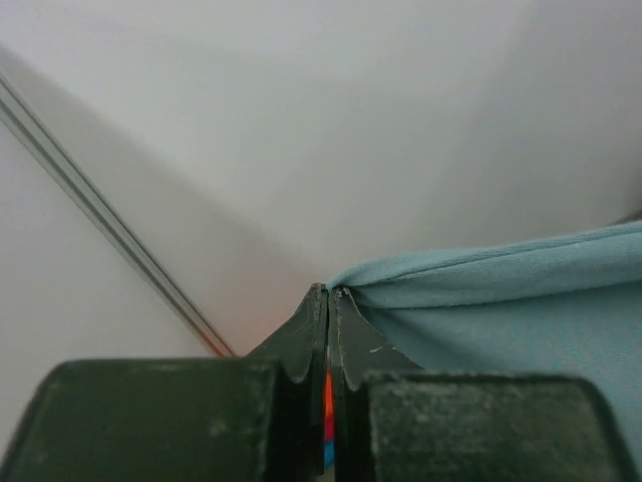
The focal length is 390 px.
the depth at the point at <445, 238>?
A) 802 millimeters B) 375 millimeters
A)
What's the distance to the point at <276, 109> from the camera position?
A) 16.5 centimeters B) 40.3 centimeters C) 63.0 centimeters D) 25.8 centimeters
C)
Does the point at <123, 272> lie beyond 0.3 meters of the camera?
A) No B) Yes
B)
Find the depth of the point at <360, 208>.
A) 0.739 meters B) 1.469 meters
A)
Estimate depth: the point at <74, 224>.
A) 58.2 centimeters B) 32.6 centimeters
A)
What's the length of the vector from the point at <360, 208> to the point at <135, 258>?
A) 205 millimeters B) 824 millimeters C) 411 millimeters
C)
